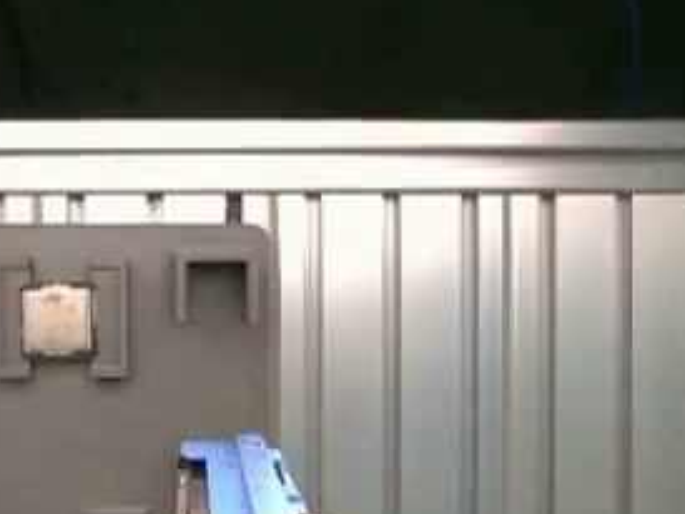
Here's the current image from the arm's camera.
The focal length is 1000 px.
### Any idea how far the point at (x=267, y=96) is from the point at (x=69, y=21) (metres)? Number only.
0.285

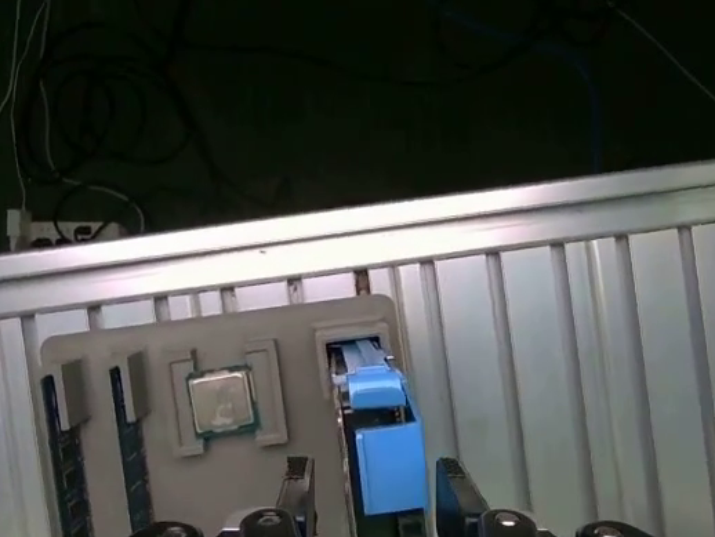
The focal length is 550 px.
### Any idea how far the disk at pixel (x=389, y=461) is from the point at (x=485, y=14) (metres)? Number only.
1.203

